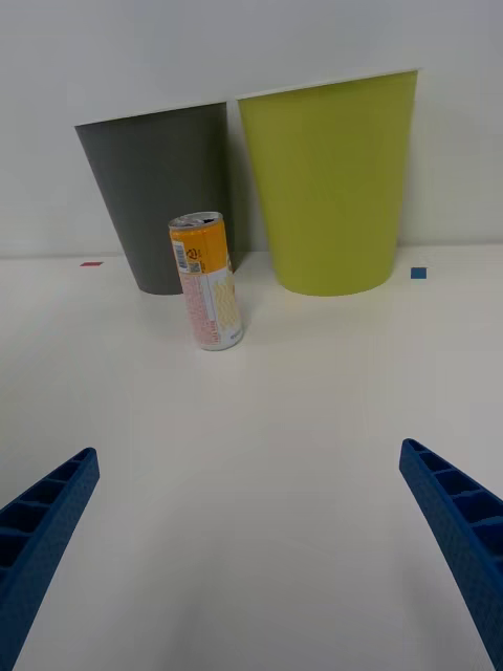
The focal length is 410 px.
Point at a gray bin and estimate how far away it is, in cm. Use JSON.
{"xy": [163, 197], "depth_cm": 50.0}
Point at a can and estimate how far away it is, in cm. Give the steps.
Position in the image: (208, 281)
Edges: (193, 213), (218, 350)
Size in the image = sqrt((218 - 193)^2 + (350 - 213)^2) = 139 px
Real size: about 14.1 cm
Depth = focal length * real size / size in the image = 410 * 14.1 / 139 = 41.6 cm
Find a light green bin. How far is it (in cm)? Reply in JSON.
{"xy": [332, 181], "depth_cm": 43.0}
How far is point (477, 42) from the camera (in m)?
0.47
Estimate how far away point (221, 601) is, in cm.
21.4
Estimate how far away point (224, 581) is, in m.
0.22
